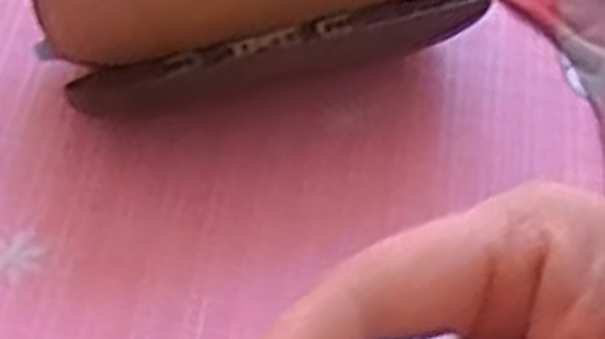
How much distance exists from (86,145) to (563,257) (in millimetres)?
264

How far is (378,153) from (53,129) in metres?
0.118

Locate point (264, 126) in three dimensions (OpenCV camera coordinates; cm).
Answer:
(-1.4, -1.6, 44.3)

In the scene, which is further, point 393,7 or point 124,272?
point 393,7

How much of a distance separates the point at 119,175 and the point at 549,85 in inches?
6.69

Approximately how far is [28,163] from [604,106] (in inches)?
8.54

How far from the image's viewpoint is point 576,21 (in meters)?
0.491

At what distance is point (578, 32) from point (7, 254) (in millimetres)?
241

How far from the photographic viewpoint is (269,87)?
44.9 cm

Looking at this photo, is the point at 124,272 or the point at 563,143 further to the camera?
the point at 563,143

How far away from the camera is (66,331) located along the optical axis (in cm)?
38.5

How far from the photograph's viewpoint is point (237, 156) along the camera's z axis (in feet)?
1.429

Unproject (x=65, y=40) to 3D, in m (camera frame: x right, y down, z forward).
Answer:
(-0.084, -0.046, 0.426)

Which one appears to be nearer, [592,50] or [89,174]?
[89,174]

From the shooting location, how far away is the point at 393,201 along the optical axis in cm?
43.1

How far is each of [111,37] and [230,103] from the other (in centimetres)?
5.1

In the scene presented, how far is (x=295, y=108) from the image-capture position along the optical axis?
0.447 metres

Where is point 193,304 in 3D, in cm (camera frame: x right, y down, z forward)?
(-3.6, 4.4, 39.9)

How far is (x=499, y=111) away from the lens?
1.513ft

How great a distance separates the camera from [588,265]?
0.634ft

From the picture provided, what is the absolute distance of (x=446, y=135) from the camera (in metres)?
0.451
